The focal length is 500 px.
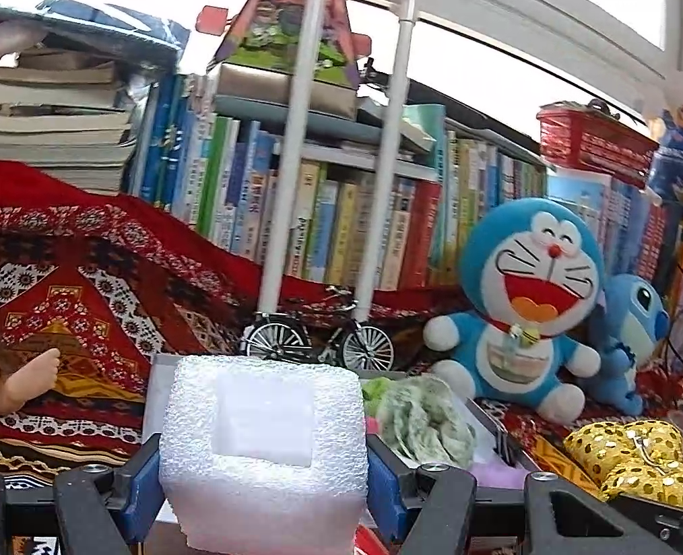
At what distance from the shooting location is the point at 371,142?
0.568 metres

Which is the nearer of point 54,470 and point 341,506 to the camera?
point 341,506

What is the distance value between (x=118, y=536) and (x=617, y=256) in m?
0.870

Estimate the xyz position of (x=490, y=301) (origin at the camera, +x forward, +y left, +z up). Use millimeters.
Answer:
(533, -163, -23)

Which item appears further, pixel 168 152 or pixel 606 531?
pixel 168 152

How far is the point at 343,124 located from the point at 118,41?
0.862ft

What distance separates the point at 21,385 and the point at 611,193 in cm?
81.4

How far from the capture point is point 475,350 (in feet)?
1.816

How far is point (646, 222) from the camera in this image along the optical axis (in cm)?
77.1

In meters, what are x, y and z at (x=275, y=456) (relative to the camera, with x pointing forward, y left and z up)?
(0.121, 0.016, -0.045)

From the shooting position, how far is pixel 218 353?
1.769 ft

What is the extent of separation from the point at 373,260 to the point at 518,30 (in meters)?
0.537

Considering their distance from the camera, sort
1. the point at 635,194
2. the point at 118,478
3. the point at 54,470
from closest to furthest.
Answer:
the point at 118,478
the point at 54,470
the point at 635,194

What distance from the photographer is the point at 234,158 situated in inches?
20.30

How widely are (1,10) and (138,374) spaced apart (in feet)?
1.237

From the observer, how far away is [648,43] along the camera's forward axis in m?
0.831

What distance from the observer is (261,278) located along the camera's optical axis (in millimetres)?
532

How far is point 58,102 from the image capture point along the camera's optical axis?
41.1cm

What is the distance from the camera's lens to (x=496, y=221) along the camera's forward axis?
0.529 metres

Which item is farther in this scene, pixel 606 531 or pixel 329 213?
pixel 329 213

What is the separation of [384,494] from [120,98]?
0.475 m

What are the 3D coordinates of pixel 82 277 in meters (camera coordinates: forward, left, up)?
(0.433, 0.244, 0.003)

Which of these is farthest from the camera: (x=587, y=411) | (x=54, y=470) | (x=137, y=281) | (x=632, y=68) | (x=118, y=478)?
(x=632, y=68)
